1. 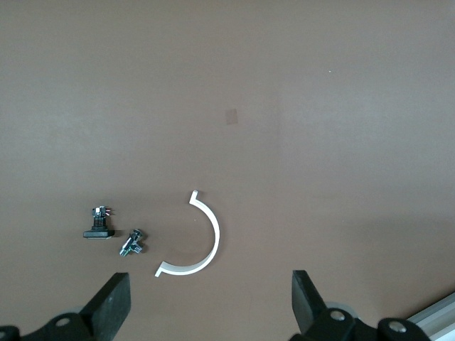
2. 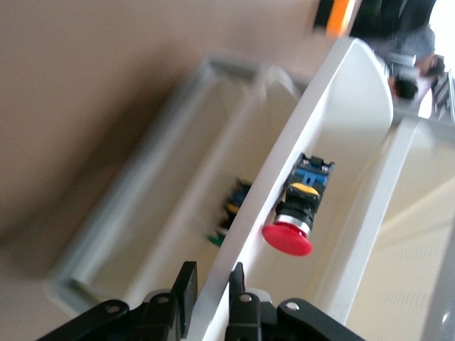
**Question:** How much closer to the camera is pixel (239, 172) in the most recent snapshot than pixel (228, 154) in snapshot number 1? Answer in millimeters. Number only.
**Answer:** 266

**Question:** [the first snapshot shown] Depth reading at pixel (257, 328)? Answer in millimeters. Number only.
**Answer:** 591

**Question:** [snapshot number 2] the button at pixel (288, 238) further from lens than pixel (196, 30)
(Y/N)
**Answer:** N

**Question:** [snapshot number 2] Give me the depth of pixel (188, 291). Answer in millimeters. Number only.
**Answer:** 136

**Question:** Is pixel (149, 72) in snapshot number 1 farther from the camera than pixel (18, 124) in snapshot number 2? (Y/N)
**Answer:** Y

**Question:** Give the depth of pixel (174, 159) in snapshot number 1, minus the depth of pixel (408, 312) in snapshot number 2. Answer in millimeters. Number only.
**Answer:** 287

